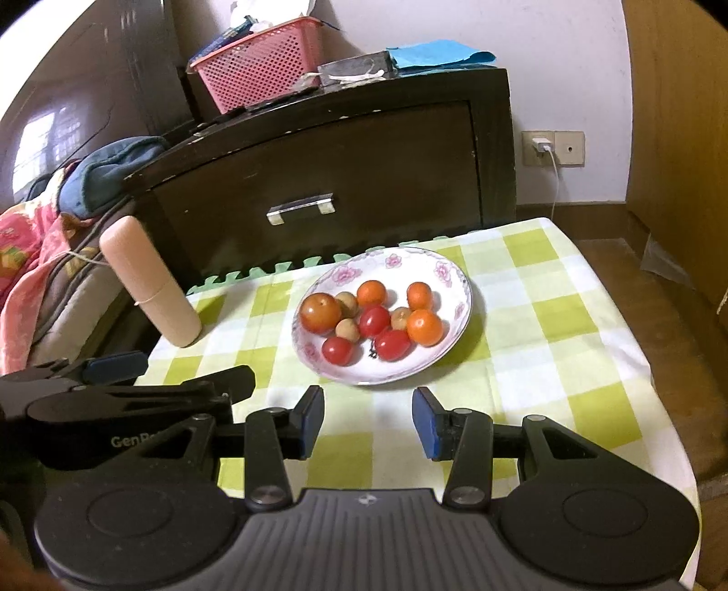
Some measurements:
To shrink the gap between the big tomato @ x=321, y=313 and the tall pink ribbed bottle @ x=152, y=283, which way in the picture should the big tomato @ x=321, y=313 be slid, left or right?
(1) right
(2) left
2

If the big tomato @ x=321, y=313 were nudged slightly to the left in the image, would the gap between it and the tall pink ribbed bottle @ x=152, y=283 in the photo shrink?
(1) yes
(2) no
1

